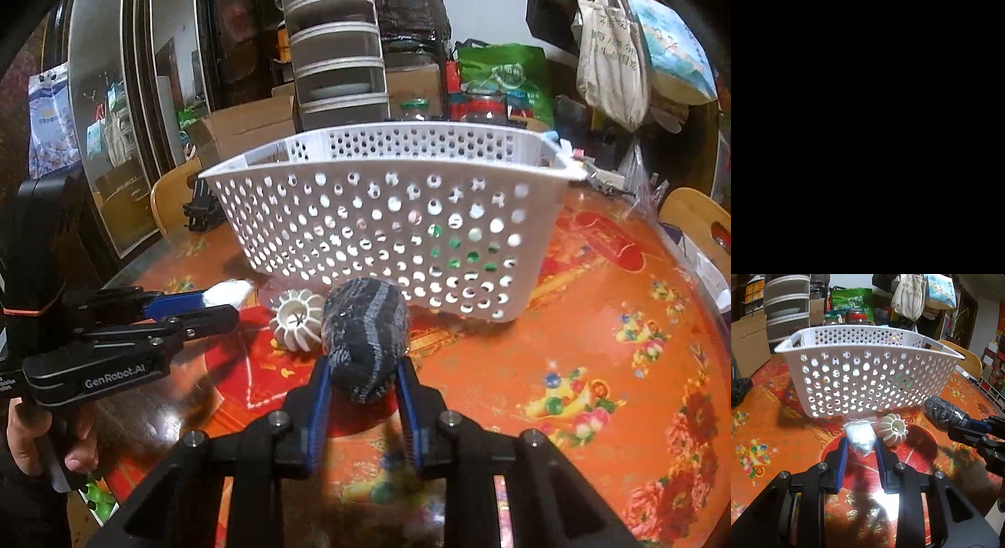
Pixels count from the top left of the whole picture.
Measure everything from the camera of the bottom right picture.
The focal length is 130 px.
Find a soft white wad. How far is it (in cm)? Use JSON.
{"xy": [861, 437], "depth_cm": 11.6}
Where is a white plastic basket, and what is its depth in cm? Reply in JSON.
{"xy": [864, 379], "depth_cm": 15.7}
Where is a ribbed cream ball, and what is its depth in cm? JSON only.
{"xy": [893, 430], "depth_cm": 15.4}
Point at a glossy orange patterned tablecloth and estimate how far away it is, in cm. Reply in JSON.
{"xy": [759, 430], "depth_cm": 17.3}
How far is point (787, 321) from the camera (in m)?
0.403
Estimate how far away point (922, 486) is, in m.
0.063
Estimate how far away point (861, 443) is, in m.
0.112
